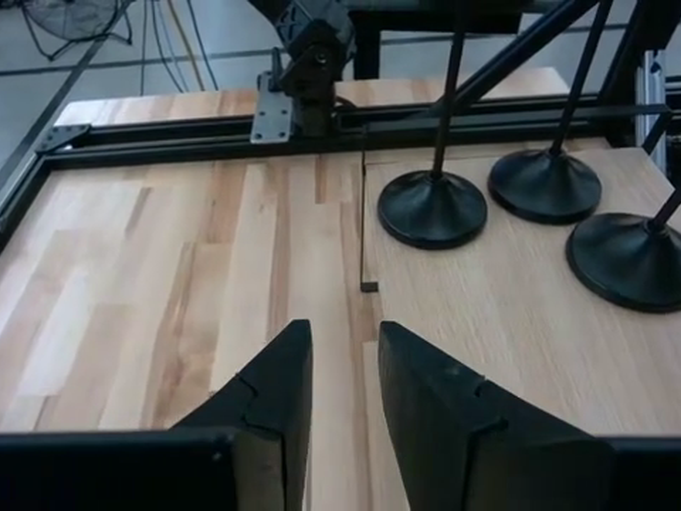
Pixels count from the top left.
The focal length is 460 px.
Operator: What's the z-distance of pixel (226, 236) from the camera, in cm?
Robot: 52.8 centimeters
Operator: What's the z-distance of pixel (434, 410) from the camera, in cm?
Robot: 7.2 centimeters
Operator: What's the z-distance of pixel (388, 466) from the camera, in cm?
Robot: 34.4 centimeters
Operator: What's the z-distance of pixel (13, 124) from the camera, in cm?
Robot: 257.8 centimeters
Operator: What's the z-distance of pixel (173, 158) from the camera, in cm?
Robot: 63.2 centimeters
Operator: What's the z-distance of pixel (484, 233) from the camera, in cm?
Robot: 30.1 centimeters
